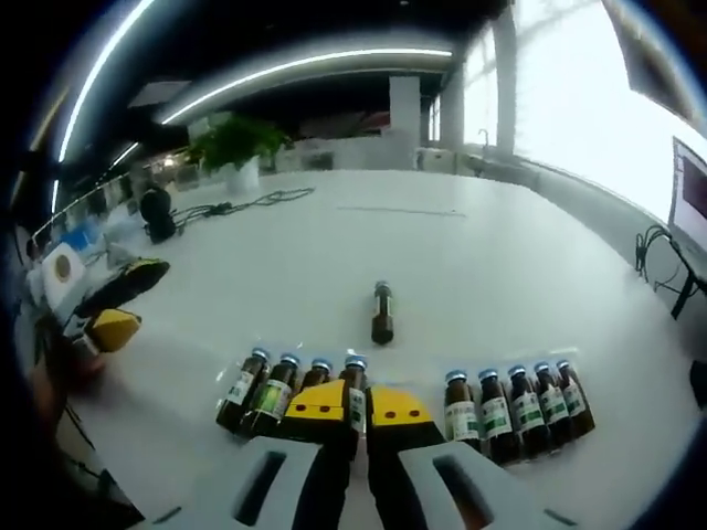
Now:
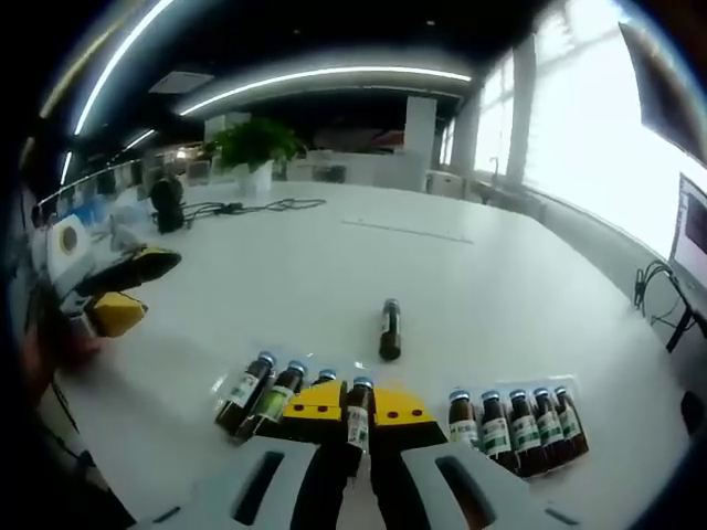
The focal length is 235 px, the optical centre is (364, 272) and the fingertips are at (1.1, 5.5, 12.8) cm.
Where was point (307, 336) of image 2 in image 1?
[299, 326]
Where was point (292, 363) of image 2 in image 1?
[284, 356]
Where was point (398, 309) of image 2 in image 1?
[389, 291]
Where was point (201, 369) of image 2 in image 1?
[201, 369]
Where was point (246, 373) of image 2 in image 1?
[242, 371]
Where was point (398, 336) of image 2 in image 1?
[390, 319]
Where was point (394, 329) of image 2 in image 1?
[386, 312]
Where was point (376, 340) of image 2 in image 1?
[367, 324]
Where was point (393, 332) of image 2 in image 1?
[385, 316]
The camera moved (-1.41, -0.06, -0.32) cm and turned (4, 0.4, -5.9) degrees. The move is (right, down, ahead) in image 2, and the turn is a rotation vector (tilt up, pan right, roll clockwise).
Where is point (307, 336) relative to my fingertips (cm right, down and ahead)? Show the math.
In image 1: (299, 326)
Lens distortion: small
Without the rotation = (299, 326) rotated by (-4, -0.4, 5.9) degrees = (290, 336)
Shift in x = 290 - 307 = -17 px
Pixels from centre = 290 - 364 = -74 px
Depth = (focal length * move right - pixels from centre * move ahead) / shift = (235 * (-1.41) - (-74) * (-0.32)) / (-17) = (-331.35 - 23.68) / (-17) = -355.03 / (-17) = 20.9 cm
Right of the camera ~ -5.3 cm
Down from the camera ~ 5.9 cm
From the fingertips = (right, down, depth) - fingertips = (-5.3, 5.9, 20.9) - (1.1, 5.5, 12.8) = (-6.4, 0.4, 8.1) cm
Would closing now pinch that exact spot? no
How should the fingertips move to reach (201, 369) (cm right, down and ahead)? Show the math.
In image 1: (201, 369)
Lens distortion: too large to triangulate
Estimated depth ~ 15.1 cm
Right of the camera ~ -13.9 cm
Down from the camera ~ 8.2 cm
From the fingertips = (right, down, depth) - fingertips = (-13.9, 8.2, 15.1) - (1.1, 5.5, 12.8) = (-15.0, 2.7, 2.3) cm
Would closing now pinch that exact spot? no
